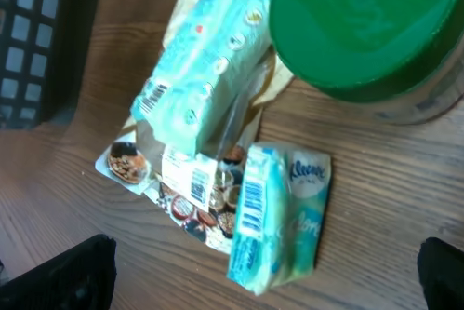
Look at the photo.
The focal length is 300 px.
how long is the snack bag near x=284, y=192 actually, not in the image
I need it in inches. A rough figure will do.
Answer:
3
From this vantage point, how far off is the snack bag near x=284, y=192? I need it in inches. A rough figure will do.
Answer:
6
